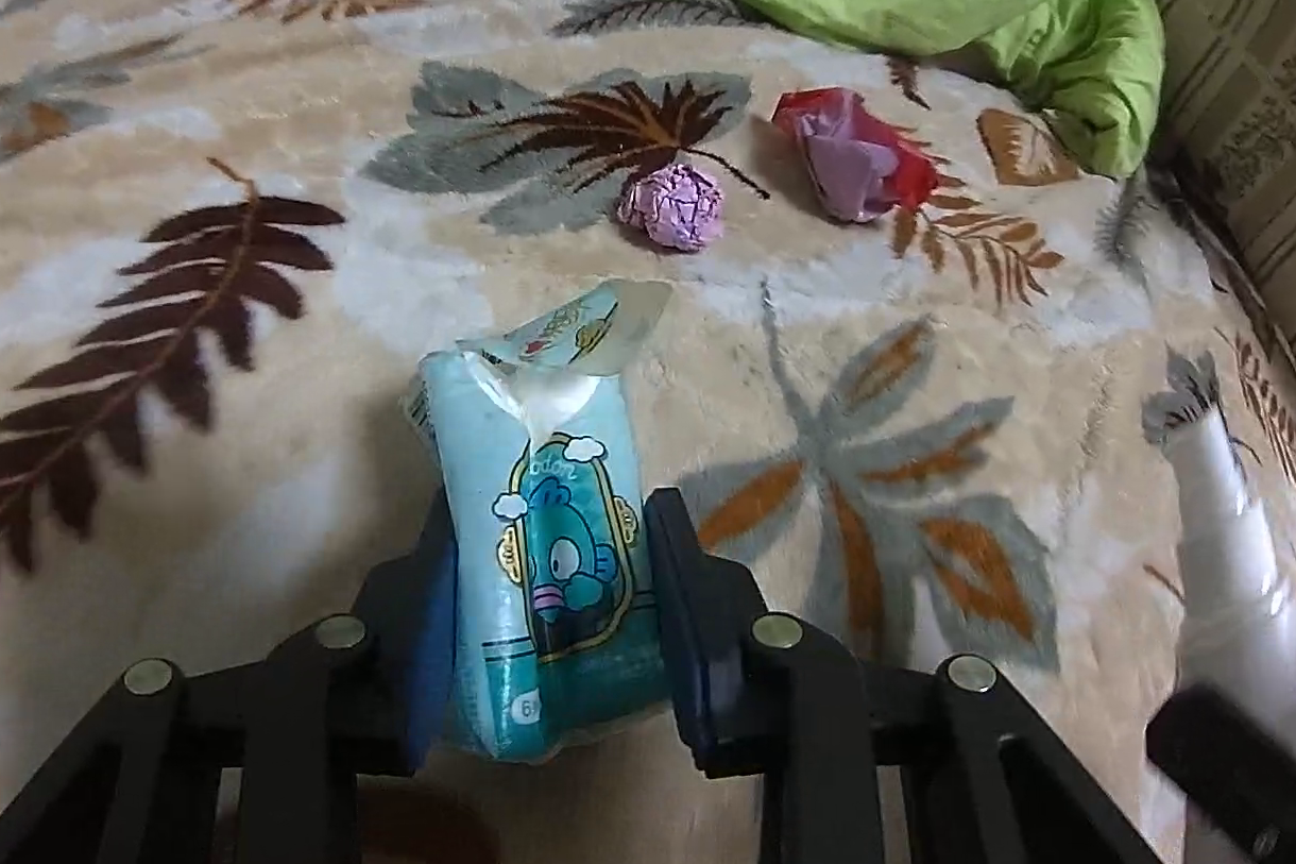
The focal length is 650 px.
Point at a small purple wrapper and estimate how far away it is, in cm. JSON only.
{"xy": [670, 203], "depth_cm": 20.2}
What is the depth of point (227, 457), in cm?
13.7
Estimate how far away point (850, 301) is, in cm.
21.7
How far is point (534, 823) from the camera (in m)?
0.101
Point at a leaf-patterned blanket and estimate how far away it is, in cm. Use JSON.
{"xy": [86, 275], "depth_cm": 15.6}
